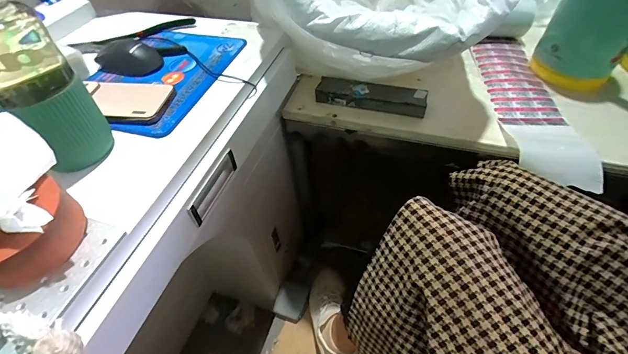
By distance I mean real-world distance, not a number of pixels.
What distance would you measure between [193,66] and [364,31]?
28.6 cm

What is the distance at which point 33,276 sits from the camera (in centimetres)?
31.2

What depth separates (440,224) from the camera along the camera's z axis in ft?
1.353

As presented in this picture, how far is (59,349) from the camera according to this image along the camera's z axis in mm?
258

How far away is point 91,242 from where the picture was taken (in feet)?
1.117

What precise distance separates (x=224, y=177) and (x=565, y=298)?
1.469ft

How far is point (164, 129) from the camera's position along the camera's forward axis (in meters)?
0.454

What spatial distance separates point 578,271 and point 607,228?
2.38 inches

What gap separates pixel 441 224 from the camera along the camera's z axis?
0.413 meters

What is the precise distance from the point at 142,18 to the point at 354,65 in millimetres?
429

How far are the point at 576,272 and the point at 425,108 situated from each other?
0.322m

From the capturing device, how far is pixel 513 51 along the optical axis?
2.337 feet

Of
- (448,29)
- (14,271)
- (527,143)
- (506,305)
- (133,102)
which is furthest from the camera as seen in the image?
(527,143)

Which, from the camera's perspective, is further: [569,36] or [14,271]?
[569,36]

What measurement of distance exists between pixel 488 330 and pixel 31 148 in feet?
1.570

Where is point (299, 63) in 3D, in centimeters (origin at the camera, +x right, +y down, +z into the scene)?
(-2.8, -21.4, 64.6)

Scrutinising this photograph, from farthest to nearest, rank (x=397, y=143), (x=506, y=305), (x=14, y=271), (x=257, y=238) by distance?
(x=257, y=238) > (x=397, y=143) > (x=506, y=305) > (x=14, y=271)

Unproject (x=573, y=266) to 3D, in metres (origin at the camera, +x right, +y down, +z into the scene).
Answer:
(0.294, 0.101, 0.390)

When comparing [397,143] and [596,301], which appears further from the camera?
[397,143]

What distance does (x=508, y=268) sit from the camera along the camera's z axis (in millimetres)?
396

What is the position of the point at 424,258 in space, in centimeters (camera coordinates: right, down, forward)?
(12.8, 9.5, 40.0)

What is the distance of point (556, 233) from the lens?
1.330 ft

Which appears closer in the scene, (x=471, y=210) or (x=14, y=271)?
(x=14, y=271)
